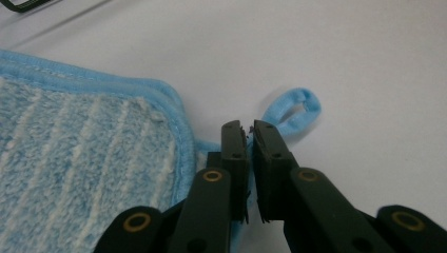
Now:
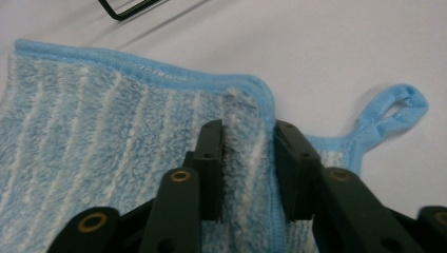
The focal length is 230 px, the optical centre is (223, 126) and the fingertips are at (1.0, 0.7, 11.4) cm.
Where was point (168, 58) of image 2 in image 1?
[72, 58]
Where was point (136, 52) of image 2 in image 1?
[34, 51]
